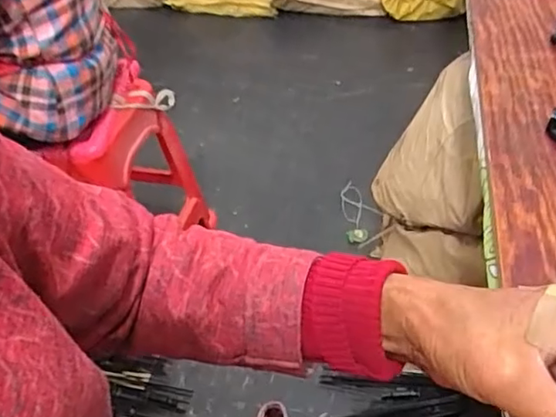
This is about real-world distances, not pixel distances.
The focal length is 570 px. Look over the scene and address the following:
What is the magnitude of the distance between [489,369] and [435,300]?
50 mm

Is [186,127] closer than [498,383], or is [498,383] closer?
[498,383]

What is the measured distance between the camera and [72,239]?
29.9cm

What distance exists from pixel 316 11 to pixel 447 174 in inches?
79.20

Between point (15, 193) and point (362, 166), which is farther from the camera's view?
point (362, 166)

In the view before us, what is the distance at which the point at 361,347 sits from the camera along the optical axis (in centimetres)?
30.9

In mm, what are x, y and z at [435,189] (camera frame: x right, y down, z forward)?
(290, -35, 1026)

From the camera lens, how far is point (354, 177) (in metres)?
1.947

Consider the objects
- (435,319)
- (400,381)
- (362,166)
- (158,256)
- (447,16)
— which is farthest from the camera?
(447,16)

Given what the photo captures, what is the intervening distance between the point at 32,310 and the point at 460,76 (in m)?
0.952

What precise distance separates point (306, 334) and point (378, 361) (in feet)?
0.143

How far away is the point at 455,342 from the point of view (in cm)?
26.2

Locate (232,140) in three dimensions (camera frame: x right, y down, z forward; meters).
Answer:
(-0.166, -0.245, 2.068)

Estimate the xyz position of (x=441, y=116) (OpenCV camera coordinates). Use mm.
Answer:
(307, -172, 1049)

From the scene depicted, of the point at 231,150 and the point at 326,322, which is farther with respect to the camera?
the point at 231,150

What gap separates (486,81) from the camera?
2.307 ft

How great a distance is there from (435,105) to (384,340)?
0.858 m

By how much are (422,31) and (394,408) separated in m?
1.988

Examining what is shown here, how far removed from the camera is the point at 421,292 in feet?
0.961

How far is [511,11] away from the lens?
83.7 cm

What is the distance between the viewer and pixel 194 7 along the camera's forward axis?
2.795 m

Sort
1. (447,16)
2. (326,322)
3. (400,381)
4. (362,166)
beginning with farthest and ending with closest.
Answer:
(447,16) > (362,166) > (400,381) > (326,322)

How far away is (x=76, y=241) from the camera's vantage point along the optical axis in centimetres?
30.1
